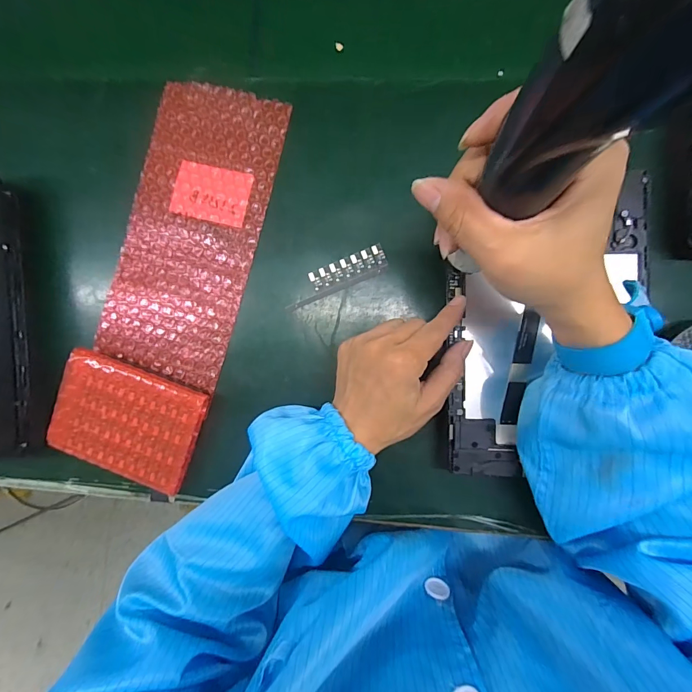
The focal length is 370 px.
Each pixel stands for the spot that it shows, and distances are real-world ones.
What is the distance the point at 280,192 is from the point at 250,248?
2.25 inches

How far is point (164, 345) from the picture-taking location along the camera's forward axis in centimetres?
32.7

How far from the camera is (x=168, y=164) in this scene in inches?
12.73

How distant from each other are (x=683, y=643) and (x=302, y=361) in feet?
0.97

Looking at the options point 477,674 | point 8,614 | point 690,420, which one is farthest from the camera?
point 8,614

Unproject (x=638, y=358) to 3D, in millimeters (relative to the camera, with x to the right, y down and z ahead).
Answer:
(159, 6, 204)

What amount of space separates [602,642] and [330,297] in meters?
0.29

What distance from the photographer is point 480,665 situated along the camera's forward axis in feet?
0.72

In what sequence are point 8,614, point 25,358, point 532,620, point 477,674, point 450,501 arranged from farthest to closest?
point 8,614
point 450,501
point 25,358
point 532,620
point 477,674

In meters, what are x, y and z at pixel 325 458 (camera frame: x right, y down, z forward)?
(-0.015, 0.080, 0.266)

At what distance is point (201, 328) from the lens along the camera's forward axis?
1.070 feet

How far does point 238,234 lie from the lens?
0.32 metres

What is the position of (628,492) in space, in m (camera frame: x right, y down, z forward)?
(0.168, 0.087, 0.227)

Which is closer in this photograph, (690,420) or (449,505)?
(690,420)

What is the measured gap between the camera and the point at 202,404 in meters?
0.31

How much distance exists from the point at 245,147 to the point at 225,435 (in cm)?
26.1

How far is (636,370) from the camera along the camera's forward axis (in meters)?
0.20

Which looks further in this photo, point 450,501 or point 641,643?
point 450,501

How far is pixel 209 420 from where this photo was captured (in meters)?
0.33

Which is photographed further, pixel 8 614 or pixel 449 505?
pixel 8 614

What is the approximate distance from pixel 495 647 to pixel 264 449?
18.4 cm

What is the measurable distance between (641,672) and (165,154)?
1.627 feet

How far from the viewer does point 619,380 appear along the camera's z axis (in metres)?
0.20
